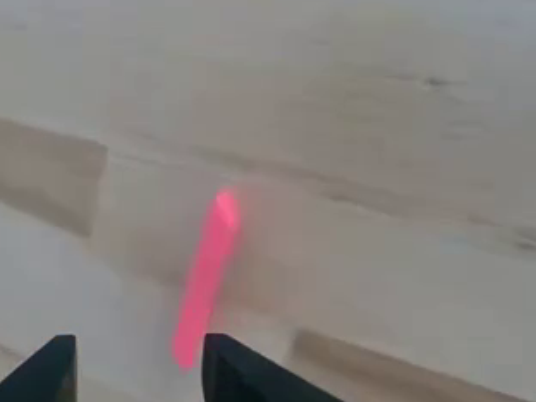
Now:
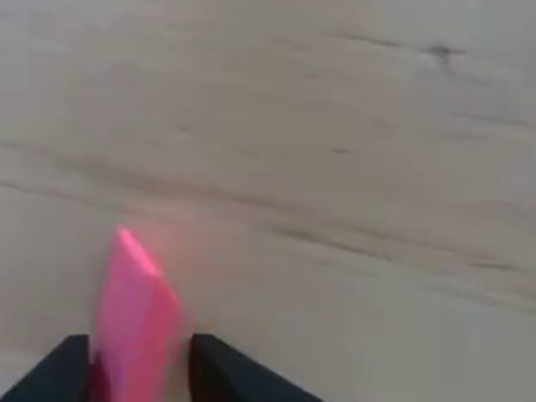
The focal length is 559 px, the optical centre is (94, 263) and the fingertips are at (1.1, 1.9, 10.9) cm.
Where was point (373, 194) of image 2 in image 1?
[391, 171]
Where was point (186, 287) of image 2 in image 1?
[261, 231]
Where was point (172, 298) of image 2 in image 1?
[248, 238]
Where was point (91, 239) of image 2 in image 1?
[201, 198]
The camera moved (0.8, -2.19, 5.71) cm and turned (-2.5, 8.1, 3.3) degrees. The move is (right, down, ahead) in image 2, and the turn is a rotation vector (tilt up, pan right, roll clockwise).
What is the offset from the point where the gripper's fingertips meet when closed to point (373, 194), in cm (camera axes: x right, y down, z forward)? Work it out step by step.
Match in image 1: (391, 171)
Lens distortion: small
Corrected for the turn = (391, 171) rotated by (2.5, -8.1, -3.3) degrees = (292, 138)
Disparity in x = 292 - 373 = -81 px
Pixels from centre = 292 - 94 = 198 px
Depth = (focal length * move right - pixels from centre * move ahead) / disparity = (559 * 0.8 - 198 * 5.71) / (-81) = (447.2 - 1130.58) / (-81) = -683.38 / (-81) = 8.4 cm
Right of the camera = (x - centre x) * depth / focal length = (373 - 94) * 8.4 / 559 = 4.2 cm
Down from the camera = (y - centre y) * depth / focal length = (194 - 263) * 8.4 / 559 = -1.0 cm
From the fingertips = (right, down, depth) - fingertips = (4.2, -1.0, 8.4) - (1.1, 1.9, 10.9) = (3.1, -2.9, -2.5) cm
If I closed now, would that point be between the fingertips? no
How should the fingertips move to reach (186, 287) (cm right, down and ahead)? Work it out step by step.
Match in image 1: (261, 231)
Lens distortion: small
Corrected for the turn = (261, 231) rotated by (2.5, -8.1, -3.3) degrees = (176, 201)
Disparity in y = 201 - 287 = -86 px
Pixels from centre = 201 - 263 = -62 px
Depth = (focal length * move down - pixels from centre * move ahead) / disparity = (559 * (-2.19) - (-62) * 5.71) / (-86) = (-1224.21 - (-354.02)) / (-86) = -870.19 / (-86) = 10.1 cm
Right of the camera = (x - centre x) * depth / focal length = (186 - 94) * 10.1 / 559 = 1.7 cm
Down from the camera = (y - centre y) * depth / focal length = (287 - 263) * 10.1 / 559 = 0.4 cm
From the fingertips = (right, down, depth) - fingertips = (1.7, 0.4, 10.1) - (1.1, 1.9, 10.9) = (0.6, -1.5, -0.8) cm
If I closed now, would that point be between the fingertips? maybe
